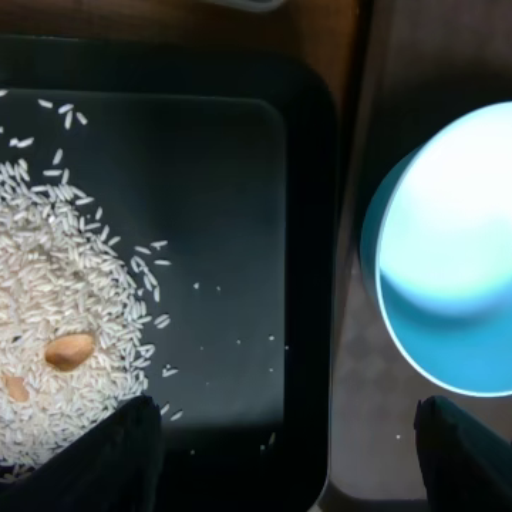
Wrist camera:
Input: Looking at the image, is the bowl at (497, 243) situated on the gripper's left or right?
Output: Right
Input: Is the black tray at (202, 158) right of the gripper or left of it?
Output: Left
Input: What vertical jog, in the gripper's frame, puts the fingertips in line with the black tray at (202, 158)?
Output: 2.3 cm up
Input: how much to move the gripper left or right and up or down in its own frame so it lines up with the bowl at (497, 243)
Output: 10.7 cm right, 2.5 cm down
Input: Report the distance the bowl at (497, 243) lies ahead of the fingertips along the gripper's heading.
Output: 14.2 cm
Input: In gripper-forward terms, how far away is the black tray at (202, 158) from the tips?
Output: 12.3 cm
